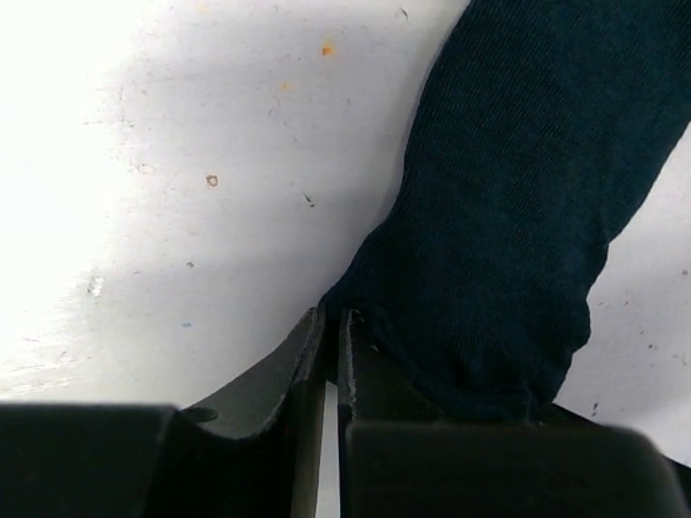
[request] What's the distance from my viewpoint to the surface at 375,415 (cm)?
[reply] Approximately 7.6 cm.
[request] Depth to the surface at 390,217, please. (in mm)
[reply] 145 mm.
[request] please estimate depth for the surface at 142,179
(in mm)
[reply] That's 125 mm.
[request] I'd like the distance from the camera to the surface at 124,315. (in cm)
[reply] Roughly 13.5 cm from the viewpoint.
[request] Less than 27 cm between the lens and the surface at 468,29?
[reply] Yes
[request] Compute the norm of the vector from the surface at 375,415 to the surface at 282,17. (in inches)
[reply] The distance is about 3.7 in.
